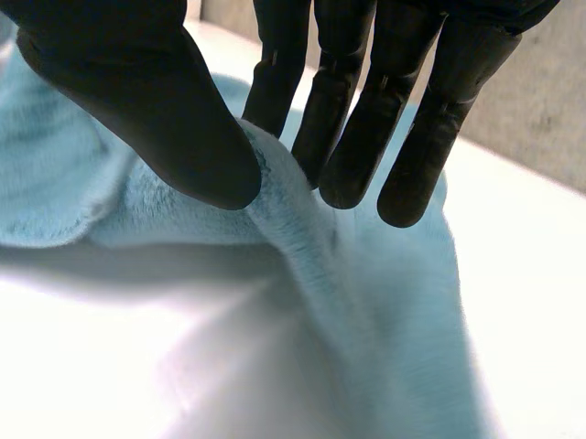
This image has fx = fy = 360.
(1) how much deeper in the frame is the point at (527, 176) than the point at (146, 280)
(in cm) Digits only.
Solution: 34
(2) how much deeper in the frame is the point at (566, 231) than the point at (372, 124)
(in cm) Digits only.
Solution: 30
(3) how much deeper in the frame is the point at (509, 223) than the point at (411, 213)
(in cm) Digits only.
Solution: 28
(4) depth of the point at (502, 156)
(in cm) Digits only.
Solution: 59
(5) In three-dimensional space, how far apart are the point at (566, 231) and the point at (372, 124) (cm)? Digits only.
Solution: 42
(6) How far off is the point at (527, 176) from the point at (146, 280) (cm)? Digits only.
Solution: 57
